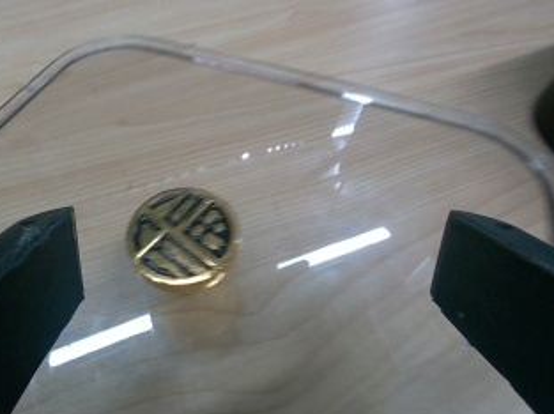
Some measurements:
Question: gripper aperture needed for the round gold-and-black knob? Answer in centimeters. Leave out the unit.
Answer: 3.1

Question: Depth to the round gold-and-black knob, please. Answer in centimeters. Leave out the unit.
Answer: 10.9

